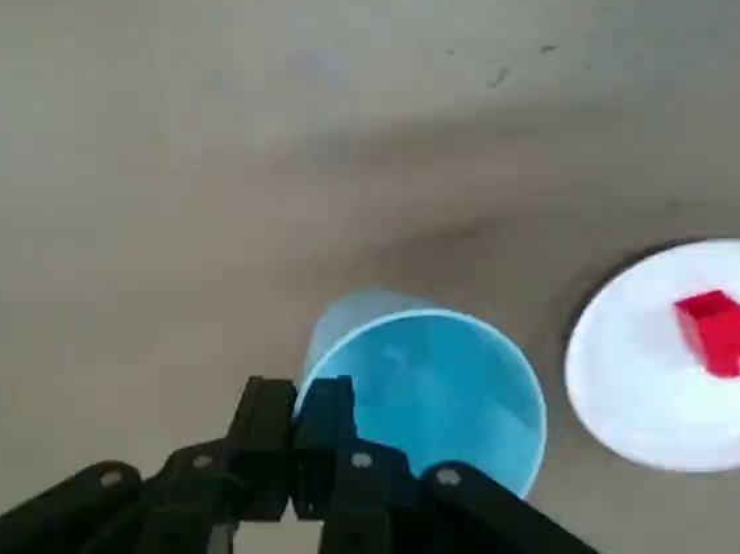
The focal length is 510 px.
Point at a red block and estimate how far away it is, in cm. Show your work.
Position in the image: (713, 320)
Endpoints: (705, 294), (729, 376)
Apparent size = √((729 - 705)² + (376 - 294)²) = 85 px
Actual size ≈ 5.7 cm
Depth = focal length · actual size / apparent size = 510 · 5.7 / 85 = 34.2 cm
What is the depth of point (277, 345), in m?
0.426
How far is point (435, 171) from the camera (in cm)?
36.2
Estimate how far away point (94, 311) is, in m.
0.444
